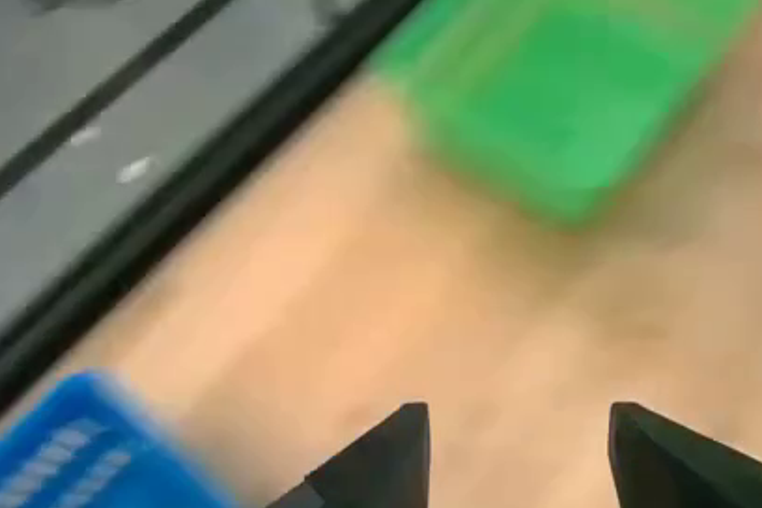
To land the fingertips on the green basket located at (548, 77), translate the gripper 3.2 centimetres right, 7.4 centimetres up and 24.5 centimetres forward.
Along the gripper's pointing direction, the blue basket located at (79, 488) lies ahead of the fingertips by 10.1 centimetres.
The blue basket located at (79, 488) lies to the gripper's left.
